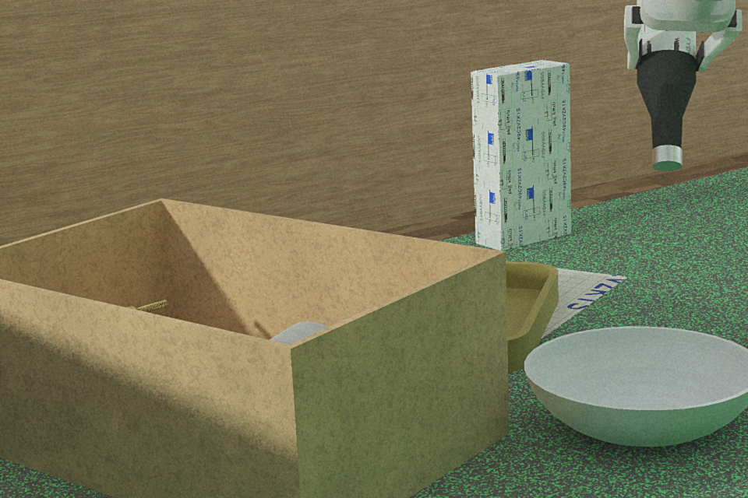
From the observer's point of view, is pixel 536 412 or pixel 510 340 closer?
pixel 536 412

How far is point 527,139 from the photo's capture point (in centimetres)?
127.2

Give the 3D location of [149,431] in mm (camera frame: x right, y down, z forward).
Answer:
(-126, 103, 783)

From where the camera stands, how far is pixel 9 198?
3.782 meters

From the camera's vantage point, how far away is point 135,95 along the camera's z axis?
392.2 cm

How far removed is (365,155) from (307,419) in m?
3.690

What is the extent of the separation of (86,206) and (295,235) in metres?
3.057

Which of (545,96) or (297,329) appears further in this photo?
(545,96)

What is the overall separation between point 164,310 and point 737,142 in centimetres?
456.0

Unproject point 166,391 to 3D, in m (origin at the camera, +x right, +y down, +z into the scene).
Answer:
(-0.114, 0.078, 0.765)

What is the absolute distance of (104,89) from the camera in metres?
3.867

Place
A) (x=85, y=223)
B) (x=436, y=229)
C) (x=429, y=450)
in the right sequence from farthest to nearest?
(x=436, y=229) → (x=85, y=223) → (x=429, y=450)

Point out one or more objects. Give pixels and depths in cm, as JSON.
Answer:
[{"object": "box", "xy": [521, 153], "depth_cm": 127.2}, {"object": "bottle", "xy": [666, 89], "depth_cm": 141.4}]

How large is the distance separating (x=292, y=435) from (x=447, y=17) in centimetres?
384.2

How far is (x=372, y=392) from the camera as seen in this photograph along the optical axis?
2.489 feet

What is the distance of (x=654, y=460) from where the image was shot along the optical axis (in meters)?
0.834

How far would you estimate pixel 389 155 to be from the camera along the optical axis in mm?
4437

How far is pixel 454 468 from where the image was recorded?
32.87 inches
